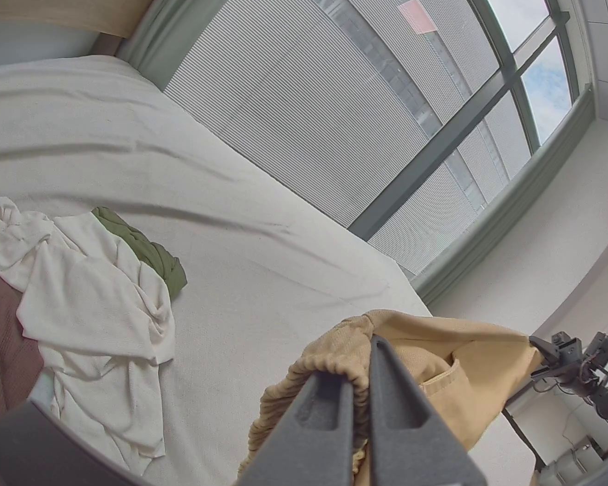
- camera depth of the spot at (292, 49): 917 mm
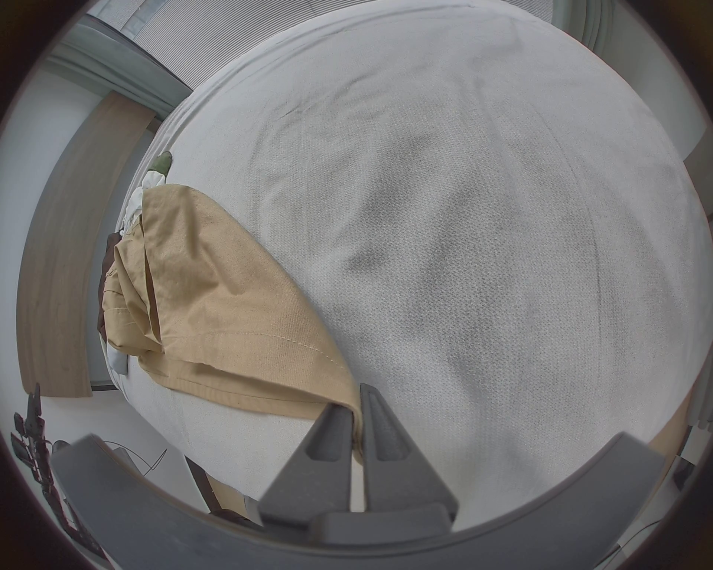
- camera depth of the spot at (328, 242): 135 mm
